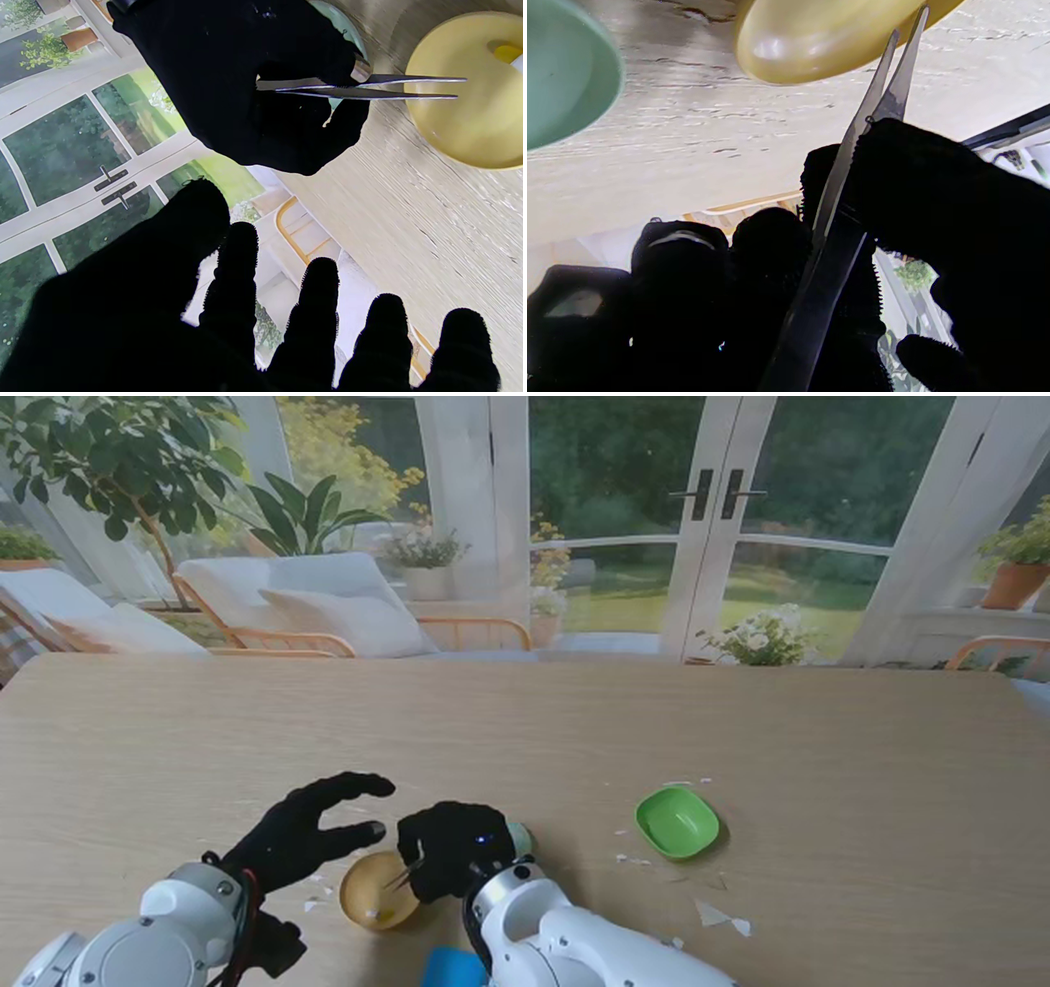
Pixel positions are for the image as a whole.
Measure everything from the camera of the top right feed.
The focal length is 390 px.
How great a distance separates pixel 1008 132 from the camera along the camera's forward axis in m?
1.476

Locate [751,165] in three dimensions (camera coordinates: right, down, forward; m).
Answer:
(-0.038, -0.030, 0.384)

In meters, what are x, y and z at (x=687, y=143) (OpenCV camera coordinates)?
(-0.069, -0.036, 0.264)

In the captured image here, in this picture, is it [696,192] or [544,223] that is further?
[696,192]

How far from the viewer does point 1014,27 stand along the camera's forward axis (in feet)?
0.891

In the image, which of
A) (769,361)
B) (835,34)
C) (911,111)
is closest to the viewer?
(769,361)

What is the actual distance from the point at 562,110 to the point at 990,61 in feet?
1.032

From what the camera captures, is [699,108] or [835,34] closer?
[835,34]

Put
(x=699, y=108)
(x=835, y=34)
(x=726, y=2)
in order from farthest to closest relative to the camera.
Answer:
(x=699, y=108)
(x=835, y=34)
(x=726, y=2)

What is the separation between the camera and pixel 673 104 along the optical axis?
0.655 ft

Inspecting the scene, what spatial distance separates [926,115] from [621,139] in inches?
13.10

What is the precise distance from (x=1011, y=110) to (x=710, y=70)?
0.557m

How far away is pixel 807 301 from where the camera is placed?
0.273ft

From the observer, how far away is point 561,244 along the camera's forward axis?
449mm

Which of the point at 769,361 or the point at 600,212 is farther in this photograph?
the point at 600,212

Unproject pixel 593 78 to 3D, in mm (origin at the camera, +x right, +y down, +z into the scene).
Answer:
(-67, -41, 131)

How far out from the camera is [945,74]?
320 millimetres

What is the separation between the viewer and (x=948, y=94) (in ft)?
1.286

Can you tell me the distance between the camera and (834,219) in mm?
93

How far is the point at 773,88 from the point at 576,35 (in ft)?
0.424

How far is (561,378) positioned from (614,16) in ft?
0.358

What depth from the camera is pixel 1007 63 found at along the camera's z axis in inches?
13.81

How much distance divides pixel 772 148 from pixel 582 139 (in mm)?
179
